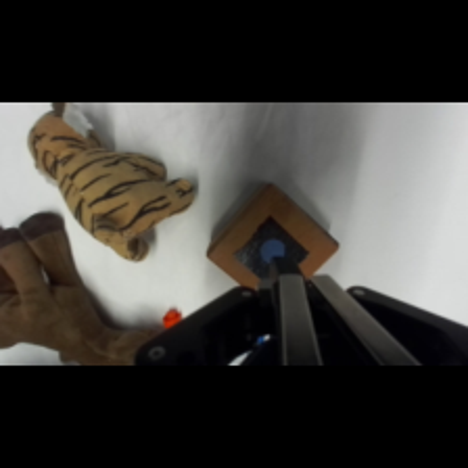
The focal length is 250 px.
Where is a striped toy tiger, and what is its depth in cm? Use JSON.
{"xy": [105, 189], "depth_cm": 18.2}
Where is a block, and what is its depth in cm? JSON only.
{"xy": [274, 237], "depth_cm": 22.4}
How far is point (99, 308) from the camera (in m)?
0.283
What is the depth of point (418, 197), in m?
0.253
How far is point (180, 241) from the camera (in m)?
0.264
